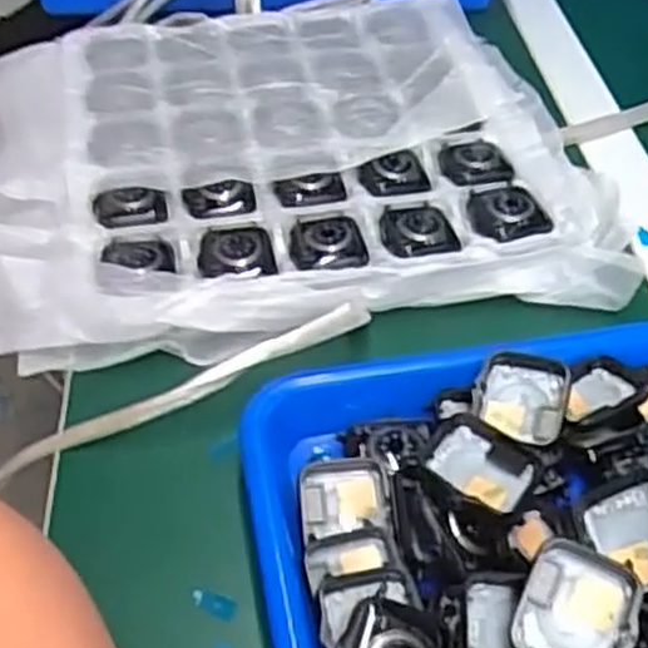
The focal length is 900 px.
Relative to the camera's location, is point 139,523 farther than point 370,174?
No

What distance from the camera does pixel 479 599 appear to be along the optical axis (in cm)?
31.7

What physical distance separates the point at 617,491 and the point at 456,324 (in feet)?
0.47

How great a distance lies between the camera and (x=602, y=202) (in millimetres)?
491

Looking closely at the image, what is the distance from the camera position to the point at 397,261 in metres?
0.46

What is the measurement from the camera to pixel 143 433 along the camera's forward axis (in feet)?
1.34

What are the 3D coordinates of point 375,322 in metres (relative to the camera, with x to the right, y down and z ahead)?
(0.026, -0.001, 0.452)

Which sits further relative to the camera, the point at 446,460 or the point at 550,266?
the point at 550,266

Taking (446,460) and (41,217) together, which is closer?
(446,460)

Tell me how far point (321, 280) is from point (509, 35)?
384mm

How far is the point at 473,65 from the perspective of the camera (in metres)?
0.58

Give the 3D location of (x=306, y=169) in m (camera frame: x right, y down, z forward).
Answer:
(-0.010, -0.088, 0.513)

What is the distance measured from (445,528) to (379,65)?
0.36 metres

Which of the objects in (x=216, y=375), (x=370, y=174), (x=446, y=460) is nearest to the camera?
(x=446, y=460)

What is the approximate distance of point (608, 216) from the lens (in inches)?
19.50

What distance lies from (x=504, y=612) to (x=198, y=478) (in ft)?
0.51

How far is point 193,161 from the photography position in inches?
20.83

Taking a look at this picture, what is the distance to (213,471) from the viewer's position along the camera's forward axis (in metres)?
0.41

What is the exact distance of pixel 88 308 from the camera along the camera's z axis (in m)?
0.43

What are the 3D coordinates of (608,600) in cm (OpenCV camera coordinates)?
(9.8, 9.5, 31.2)

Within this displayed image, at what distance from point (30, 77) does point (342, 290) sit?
297 mm

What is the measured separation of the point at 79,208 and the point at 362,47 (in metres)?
0.24

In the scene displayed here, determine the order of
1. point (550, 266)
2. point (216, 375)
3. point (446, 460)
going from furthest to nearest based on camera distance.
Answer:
point (550, 266) → point (216, 375) → point (446, 460)
